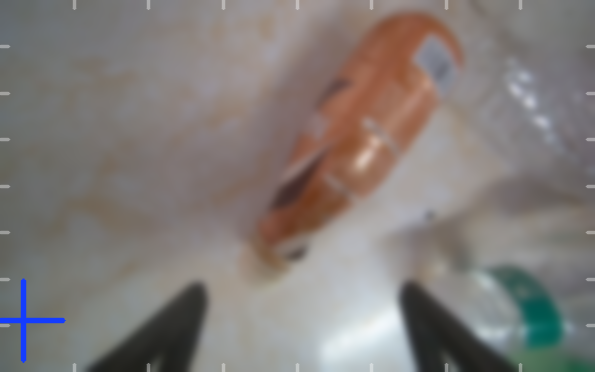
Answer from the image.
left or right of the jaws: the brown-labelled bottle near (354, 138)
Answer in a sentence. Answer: In this image, the brown-labelled bottle near (354, 138) sits on the gripper's right.
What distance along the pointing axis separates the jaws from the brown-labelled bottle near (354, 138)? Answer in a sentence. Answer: Along where the gripper points, the separation between its tips and the brown-labelled bottle near (354, 138) is 3.7 cm.
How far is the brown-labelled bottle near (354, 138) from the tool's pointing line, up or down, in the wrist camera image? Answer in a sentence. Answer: In the end effector frame, the vertical misalignment between the approach axis and the brown-labelled bottle near (354, 138) is 5.8 cm up.
